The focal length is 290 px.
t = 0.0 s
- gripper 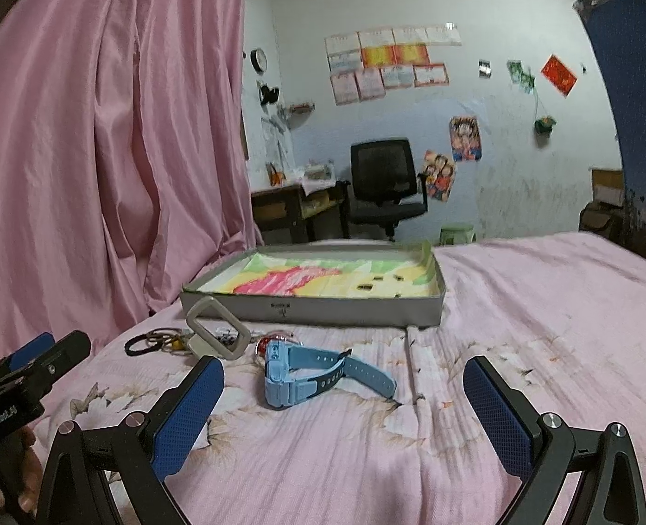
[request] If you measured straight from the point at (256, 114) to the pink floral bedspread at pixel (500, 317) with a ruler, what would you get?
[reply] Taking depth into account, the point at (256, 114) and the pink floral bedspread at pixel (500, 317) are 72.3 in apart.
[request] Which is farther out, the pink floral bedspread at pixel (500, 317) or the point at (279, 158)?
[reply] Comparing the point at (279, 158) and the pink floral bedspread at pixel (500, 317), the more distant object is the point at (279, 158).
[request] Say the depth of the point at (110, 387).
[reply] The range from the camera to the point at (110, 387) is 7.5 in.
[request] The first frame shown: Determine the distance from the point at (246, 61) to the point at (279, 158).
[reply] The vector from the point at (246, 61) to the point at (279, 158) has a length of 30.2 in.
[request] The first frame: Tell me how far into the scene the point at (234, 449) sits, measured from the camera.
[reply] From where the picture was taken, the point at (234, 449) is about 5.7 in away.
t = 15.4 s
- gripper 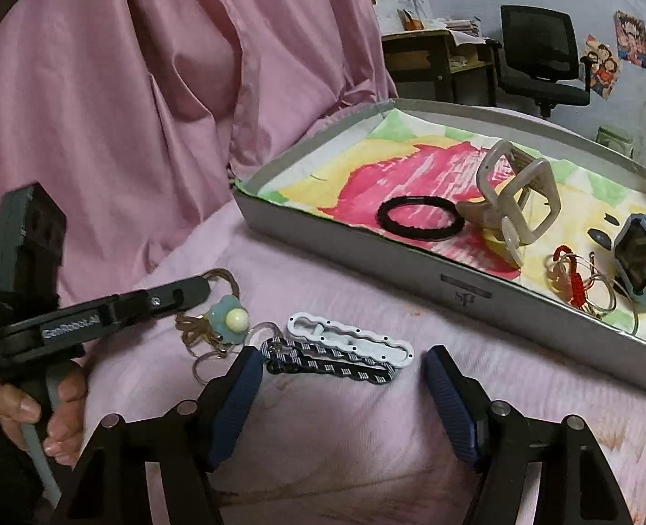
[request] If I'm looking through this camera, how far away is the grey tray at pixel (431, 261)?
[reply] Seen from the camera, the grey tray at pixel (431, 261) lies at a depth of 4.3 in.
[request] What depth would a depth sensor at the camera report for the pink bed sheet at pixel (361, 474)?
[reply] The photo places the pink bed sheet at pixel (361, 474) at a depth of 3.0 in.
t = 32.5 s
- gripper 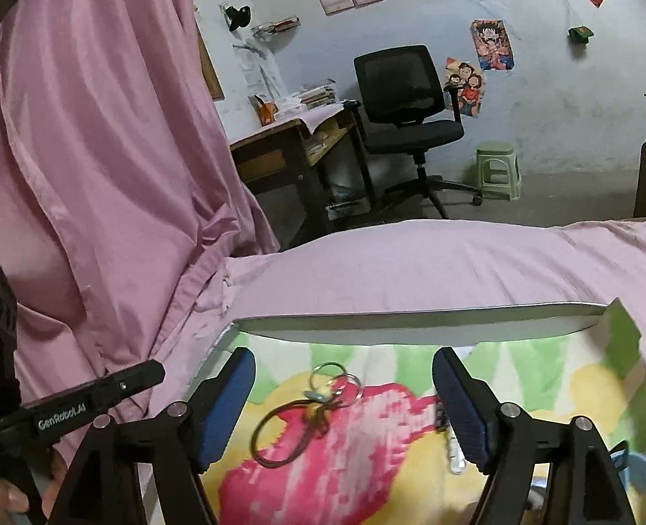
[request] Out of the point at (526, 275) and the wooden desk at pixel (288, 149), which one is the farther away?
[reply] Comparing the wooden desk at pixel (288, 149) and the point at (526, 275), the more distant object is the wooden desk at pixel (288, 149).
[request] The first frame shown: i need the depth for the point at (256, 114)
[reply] The distance from the camera to the point at (256, 114) is 64.9 in.
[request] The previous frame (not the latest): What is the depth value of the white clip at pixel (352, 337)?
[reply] From where the picture was taken, the white clip at pixel (352, 337) is about 4.6 in away.
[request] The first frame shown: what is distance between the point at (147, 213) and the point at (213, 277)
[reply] Going straight from the point at (147, 213) to the point at (213, 277) covers 13.3 in.
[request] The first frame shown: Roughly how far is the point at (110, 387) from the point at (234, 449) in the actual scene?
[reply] Measured point to point, the point at (110, 387) and the point at (234, 449) are 5.9 in apart.
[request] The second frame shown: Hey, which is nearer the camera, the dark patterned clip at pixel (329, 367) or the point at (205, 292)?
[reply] The nearer to the camera, of the dark patterned clip at pixel (329, 367) and the point at (205, 292), is the dark patterned clip at pixel (329, 367).
